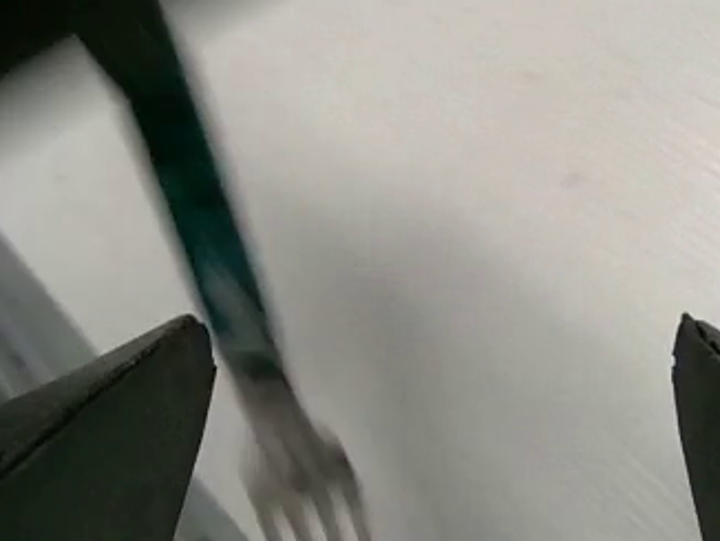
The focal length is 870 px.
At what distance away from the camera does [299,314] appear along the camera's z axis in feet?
1.26

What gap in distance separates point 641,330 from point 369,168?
0.455ft

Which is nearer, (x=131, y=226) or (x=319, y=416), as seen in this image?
(x=319, y=416)

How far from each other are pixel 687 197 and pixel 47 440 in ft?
0.85

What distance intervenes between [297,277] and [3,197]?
20.8 cm

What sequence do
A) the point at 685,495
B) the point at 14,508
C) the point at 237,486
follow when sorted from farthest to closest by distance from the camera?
the point at 237,486 → the point at 685,495 → the point at 14,508

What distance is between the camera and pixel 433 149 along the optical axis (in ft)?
1.19

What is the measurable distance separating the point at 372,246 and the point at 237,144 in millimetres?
94

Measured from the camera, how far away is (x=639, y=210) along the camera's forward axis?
31.2 centimetres

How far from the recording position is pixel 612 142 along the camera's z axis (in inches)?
12.68

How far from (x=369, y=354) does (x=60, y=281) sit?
0.19 m

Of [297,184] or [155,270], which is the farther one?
[155,270]

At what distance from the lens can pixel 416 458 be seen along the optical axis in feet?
1.13

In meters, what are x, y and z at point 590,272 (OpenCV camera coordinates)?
(0.087, 0.001, 0.318)

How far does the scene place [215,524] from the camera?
0.39m

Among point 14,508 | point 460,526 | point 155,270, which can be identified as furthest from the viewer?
point 155,270

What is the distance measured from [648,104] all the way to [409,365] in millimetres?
139

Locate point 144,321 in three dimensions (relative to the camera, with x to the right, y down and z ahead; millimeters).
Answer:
(-102, 24, 433)

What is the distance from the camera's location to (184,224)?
13.0 cm

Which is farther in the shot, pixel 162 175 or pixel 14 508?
pixel 162 175

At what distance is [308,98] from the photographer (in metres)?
0.40

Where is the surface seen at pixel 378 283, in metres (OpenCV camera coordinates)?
(0.009, 0.005, 0.366)

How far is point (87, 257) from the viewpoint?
0.46 metres
